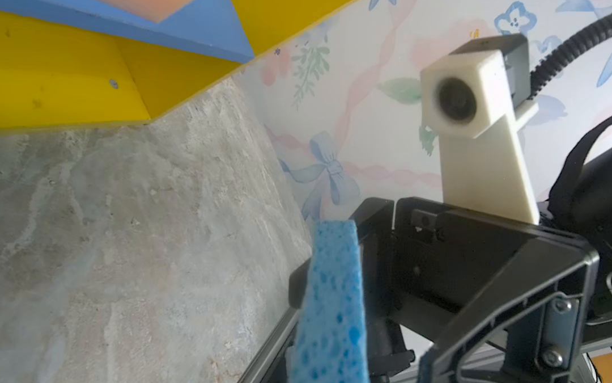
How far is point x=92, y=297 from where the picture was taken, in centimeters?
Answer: Depth: 29.9 centimeters.
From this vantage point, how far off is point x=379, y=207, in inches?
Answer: About 8.1 inches.
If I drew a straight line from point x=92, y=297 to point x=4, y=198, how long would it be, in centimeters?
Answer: It's about 8.7 centimeters.
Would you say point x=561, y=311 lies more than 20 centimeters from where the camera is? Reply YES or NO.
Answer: NO.
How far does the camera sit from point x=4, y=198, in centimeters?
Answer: It's roughly 27.0 centimeters from the lens.
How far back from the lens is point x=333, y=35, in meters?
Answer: About 0.709 meters from the camera.
